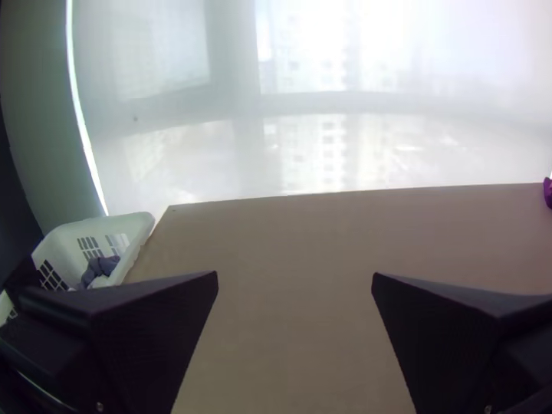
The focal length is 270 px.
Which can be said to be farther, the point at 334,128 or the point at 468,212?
the point at 334,128

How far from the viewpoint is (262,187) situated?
78.8cm

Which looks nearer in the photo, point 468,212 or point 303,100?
point 468,212

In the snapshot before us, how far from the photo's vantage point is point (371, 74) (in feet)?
2.008

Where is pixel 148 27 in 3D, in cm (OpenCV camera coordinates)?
(-36.4, -49.6, 54.8)

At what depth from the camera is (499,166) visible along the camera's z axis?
0.710 m

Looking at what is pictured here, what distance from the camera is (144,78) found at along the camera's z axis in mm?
623

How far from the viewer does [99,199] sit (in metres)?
0.824

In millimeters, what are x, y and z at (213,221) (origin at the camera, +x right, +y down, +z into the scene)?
(-124, 28, 515)

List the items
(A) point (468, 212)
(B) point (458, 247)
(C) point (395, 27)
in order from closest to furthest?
1. (B) point (458, 247)
2. (A) point (468, 212)
3. (C) point (395, 27)

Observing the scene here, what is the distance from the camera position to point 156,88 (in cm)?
63.9

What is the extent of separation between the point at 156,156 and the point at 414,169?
79.9 cm

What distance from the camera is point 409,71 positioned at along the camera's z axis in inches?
23.44

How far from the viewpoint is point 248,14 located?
54.5cm

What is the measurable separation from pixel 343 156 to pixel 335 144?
0.044 meters

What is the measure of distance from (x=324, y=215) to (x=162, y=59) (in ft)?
1.960

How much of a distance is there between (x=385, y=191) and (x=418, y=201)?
0.268 ft

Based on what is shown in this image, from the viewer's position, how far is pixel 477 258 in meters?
0.337

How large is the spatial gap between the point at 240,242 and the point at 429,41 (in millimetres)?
725

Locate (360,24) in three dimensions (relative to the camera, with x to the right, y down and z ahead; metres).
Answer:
(0.211, -0.477, 0.544)

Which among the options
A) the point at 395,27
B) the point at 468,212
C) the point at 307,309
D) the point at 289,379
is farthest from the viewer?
the point at 395,27

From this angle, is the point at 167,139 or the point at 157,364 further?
the point at 167,139

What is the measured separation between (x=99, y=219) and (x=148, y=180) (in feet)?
0.827
